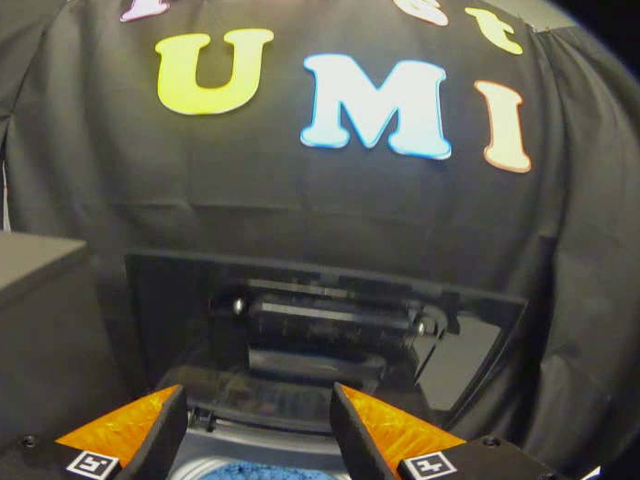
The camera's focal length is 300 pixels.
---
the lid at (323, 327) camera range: 217 mm.
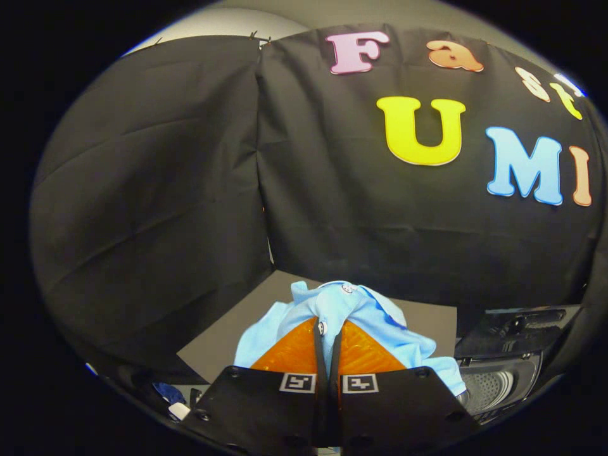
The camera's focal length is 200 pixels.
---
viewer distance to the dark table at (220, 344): 268 mm.
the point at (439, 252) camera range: 653 mm.
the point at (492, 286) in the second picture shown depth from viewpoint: 538 mm.
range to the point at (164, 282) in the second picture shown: 585 mm.
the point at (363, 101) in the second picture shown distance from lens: 566 mm.
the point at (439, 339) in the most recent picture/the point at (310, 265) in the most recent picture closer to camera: The point at (439, 339) in the most recent picture.
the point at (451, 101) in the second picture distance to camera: 426 mm.
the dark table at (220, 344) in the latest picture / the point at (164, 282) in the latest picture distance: 486 mm.
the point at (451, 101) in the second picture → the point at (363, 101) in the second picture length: 333 mm.
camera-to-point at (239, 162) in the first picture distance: 680 mm.
